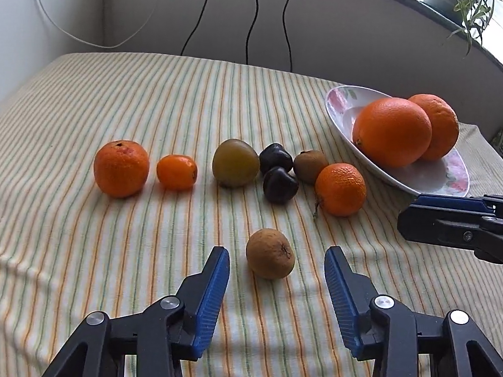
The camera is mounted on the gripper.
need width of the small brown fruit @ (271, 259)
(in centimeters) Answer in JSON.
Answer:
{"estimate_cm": 2.4}
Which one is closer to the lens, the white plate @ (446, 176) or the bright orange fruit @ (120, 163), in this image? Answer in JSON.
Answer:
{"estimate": "bright orange fruit"}
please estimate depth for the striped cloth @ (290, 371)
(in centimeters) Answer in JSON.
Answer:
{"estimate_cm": 10.7}
